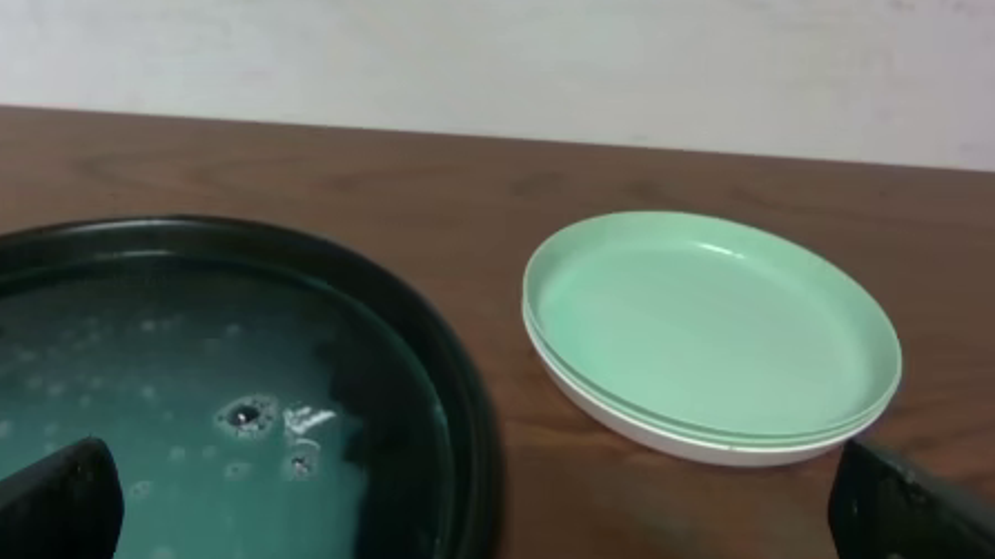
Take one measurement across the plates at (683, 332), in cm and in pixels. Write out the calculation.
True size ≈ 17.8 cm
Endpoints: (524, 287), (896, 394)
Apparent size = √((896 - 524)² + (394 - 287)²) = 387 px
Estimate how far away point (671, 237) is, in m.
0.441
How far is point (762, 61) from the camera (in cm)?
57.0
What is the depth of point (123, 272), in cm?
41.6
